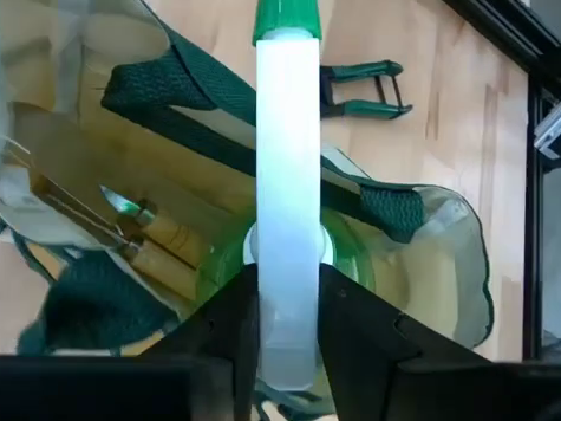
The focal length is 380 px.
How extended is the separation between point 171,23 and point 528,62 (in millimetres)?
499

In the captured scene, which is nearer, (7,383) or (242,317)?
(7,383)

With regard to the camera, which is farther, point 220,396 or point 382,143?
point 382,143

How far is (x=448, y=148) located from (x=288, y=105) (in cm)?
38.6

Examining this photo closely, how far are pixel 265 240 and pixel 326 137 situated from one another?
26.0cm

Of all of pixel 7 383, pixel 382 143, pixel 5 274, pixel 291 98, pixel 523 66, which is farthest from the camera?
pixel 523 66

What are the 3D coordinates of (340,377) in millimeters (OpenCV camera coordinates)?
(13, 35, 82)

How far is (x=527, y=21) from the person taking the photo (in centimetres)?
53.3

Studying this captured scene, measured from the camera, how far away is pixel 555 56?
0.537m

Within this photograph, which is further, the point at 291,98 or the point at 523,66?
the point at 523,66

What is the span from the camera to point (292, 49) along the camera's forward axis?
0.086m

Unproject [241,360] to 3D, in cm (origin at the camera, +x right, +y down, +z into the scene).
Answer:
(-0.6, 2.4, 6.2)

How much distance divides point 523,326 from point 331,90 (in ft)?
1.132

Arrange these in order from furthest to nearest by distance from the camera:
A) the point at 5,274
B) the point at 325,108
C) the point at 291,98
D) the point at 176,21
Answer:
the point at 325,108, the point at 176,21, the point at 5,274, the point at 291,98

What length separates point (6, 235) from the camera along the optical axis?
196mm

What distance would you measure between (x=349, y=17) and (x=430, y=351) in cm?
38.1

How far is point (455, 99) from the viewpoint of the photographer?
17.73 inches

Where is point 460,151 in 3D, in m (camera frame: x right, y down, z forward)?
(0.197, -0.064, 0.437)

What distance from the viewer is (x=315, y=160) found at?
0.289 feet

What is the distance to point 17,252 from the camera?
197 millimetres

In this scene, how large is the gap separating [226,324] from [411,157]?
0.359m

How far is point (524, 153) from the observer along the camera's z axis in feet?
1.695

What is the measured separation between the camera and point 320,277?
96mm
